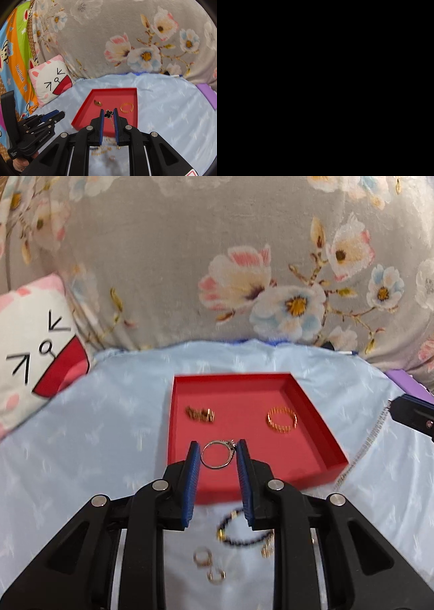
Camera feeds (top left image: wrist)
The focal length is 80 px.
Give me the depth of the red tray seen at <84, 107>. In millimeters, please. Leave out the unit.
381

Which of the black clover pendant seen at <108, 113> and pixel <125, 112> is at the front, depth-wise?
black clover pendant seen at <108, 113>

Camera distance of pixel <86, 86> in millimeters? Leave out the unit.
572

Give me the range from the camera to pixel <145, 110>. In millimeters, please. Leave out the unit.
327

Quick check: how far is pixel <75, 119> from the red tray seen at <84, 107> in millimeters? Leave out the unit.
84

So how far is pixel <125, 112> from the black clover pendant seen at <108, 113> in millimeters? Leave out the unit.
238

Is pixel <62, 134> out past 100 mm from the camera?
no

